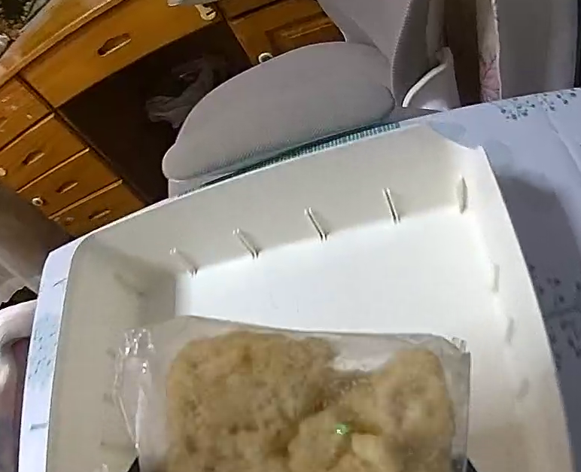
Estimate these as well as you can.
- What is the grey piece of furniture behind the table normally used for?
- It is a chair, normally used for sitting on.
- Would you say point x=207, y=386 is behind the grey chair at pixel x=285, y=115, depth-wise, from the camera's view?
- No
- How far is it from the grey chair at pixel x=285, y=115 over to point x=69, y=423? A rough figure will do. Don't use digits.
- Thirty-three centimetres
- Which one is more distant from the lens: point x=369, y=87 or point x=135, y=38?
- Point x=135, y=38
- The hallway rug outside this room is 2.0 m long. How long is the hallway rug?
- 2.0 m
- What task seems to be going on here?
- Handling a bagged item in a tray
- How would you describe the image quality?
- The picture is a bit soft and grainy, with fairly dim indoor light in the background.
